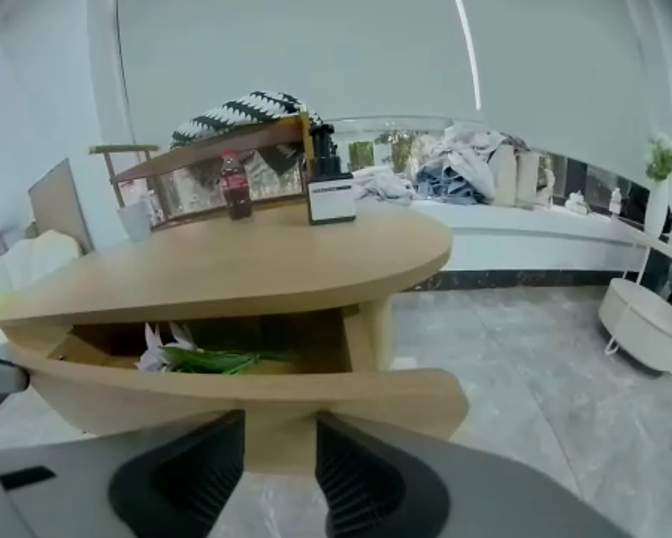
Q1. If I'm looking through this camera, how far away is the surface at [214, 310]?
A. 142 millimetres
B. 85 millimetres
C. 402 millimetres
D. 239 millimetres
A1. A

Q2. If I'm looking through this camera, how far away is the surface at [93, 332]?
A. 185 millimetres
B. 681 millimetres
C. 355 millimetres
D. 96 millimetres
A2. A

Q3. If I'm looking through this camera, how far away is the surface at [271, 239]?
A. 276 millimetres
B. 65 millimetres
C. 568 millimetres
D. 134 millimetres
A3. A

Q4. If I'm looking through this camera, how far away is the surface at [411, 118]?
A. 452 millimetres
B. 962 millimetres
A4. B

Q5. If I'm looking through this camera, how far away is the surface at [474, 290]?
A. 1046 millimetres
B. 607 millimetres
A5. A

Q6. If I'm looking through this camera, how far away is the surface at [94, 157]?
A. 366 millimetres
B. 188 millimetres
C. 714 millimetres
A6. C

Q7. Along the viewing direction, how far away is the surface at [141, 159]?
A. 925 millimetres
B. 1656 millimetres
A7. A

